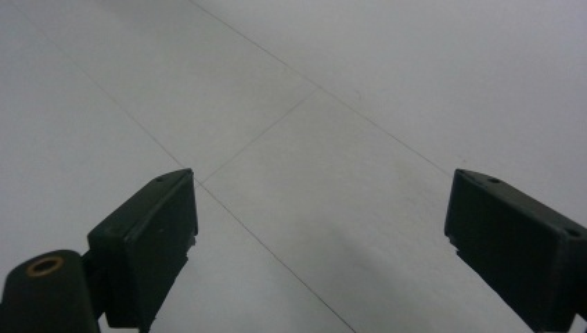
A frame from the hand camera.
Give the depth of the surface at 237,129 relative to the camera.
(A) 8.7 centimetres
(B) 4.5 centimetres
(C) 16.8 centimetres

(C) 16.8 centimetres

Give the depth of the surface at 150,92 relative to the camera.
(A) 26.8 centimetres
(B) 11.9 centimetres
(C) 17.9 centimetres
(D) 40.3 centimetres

(C) 17.9 centimetres

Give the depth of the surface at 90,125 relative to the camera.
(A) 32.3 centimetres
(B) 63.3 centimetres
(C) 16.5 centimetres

(C) 16.5 centimetres

